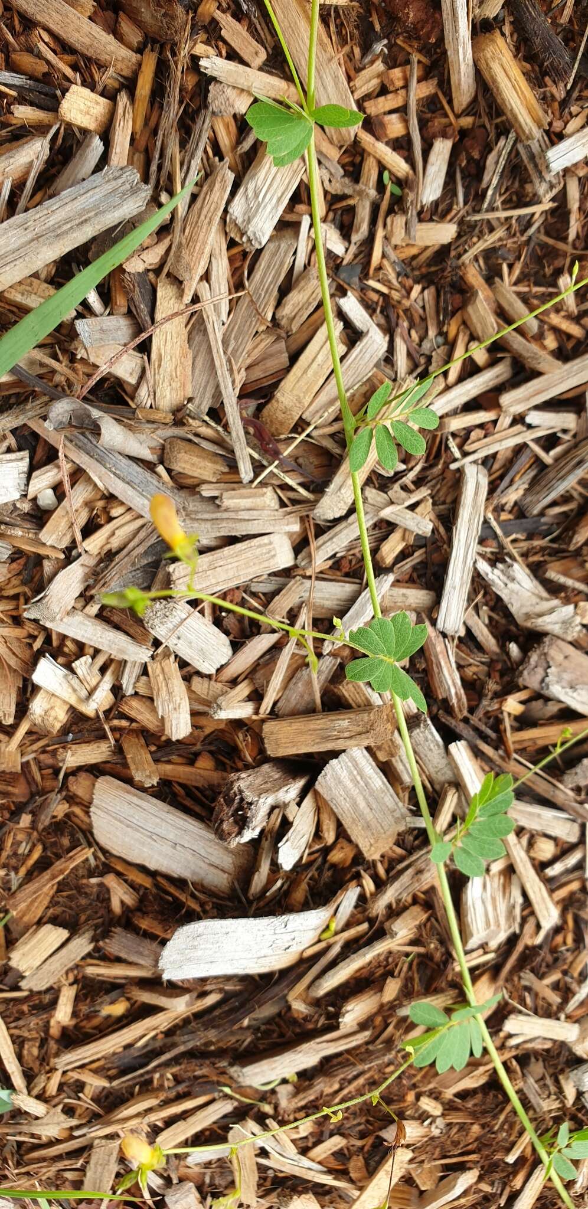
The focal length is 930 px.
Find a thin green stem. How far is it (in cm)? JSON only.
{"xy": [301, 1120], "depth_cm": 21.6}
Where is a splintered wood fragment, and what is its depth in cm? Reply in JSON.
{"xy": [225, 386], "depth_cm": 21.0}
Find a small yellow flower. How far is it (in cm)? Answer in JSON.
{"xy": [172, 529], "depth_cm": 13.3}
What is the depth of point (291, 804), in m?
0.22
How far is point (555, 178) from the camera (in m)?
0.21
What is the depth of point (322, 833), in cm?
22.5
